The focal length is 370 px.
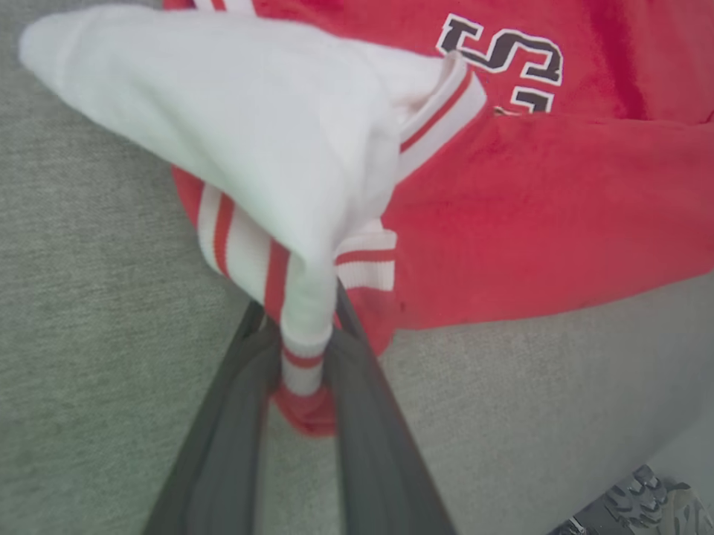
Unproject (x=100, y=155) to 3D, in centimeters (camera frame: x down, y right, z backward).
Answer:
(-3.5, -8.0, -10.4)

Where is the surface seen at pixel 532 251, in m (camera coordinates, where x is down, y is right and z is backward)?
(-0.007, 0.077, -0.172)

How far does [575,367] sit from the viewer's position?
18.9 cm

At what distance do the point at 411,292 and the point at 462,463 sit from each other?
0.253 ft

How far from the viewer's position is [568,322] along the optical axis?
185 mm

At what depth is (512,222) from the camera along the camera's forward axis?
0.166 meters

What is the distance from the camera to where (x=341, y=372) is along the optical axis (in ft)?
0.243

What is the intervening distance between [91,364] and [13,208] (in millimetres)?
51

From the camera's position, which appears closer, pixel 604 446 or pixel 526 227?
pixel 526 227

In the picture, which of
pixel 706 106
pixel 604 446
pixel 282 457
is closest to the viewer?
pixel 282 457

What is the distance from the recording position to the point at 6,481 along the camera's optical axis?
0.295 ft

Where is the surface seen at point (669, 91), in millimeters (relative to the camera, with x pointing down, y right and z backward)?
(-108, 190, -232)

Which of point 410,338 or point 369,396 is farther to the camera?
point 410,338

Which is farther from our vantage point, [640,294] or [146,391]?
[640,294]

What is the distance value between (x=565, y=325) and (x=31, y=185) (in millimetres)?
219

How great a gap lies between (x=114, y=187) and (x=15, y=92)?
4.0 cm

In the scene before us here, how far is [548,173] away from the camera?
0.172m

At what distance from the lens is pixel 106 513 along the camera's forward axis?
0.101m

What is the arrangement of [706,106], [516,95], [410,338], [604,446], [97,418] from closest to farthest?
1. [97,418]
2. [410,338]
3. [516,95]
4. [604,446]
5. [706,106]

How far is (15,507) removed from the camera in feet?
0.297

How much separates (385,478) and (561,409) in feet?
0.524

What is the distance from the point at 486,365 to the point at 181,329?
0.124 meters

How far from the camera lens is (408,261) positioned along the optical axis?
0.140 meters
